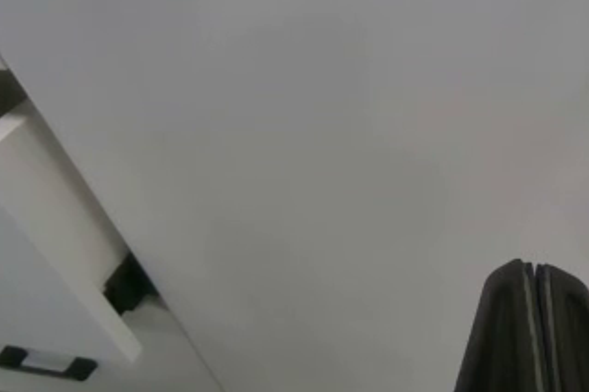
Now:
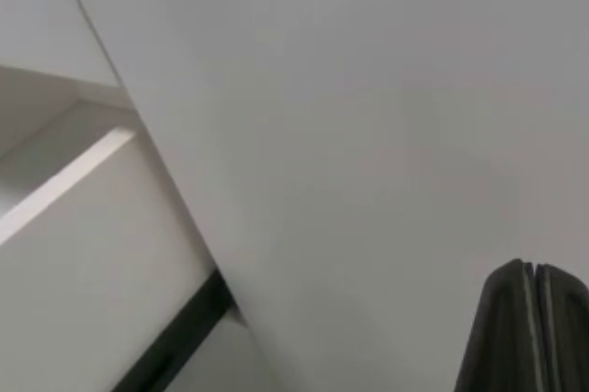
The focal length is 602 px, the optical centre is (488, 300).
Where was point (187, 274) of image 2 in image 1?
[99, 259]
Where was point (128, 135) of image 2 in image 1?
[19, 120]
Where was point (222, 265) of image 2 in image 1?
[136, 248]
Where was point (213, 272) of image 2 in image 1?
[127, 255]
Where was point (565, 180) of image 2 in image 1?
[439, 119]
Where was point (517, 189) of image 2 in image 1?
[399, 133]
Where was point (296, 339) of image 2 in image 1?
[220, 317]
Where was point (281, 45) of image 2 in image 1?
[160, 14]
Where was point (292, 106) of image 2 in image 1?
[180, 75]
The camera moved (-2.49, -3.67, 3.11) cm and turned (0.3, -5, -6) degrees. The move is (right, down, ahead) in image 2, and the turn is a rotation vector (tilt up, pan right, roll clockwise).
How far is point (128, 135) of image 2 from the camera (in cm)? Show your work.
Same point in image 1: (19, 120)
Lens distortion: too large to triangulate
Depth ≈ 37.9 cm
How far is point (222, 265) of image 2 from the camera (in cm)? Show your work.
Same point in image 1: (136, 248)
Lens distortion: small
Without the rotation = (136, 248) rotated by (-0.3, 5, 6) degrees = (210, 221)
Parallax in y = 221 - 265 = -44 px
Pixels from centre = 221 - 300 = -79 px
Depth = (focal length * move down - pixels from centre * move ahead) / parallax = (602 * (-3.67) - (-79) * 3.11) / (-44) = (-2209.34 - (-245.69)) / (-44) = -1963.65 / (-44) = 44.6 cm
